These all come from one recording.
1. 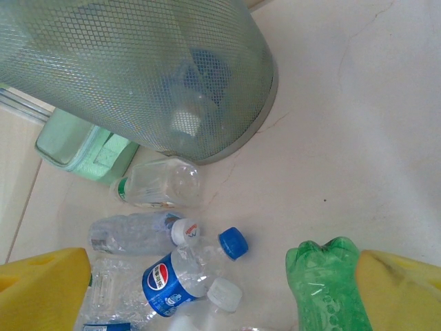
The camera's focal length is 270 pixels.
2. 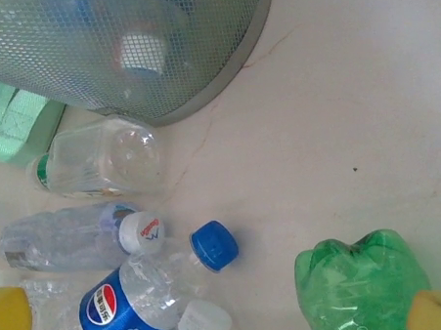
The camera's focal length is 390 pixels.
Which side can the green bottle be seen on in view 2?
right
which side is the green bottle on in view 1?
right
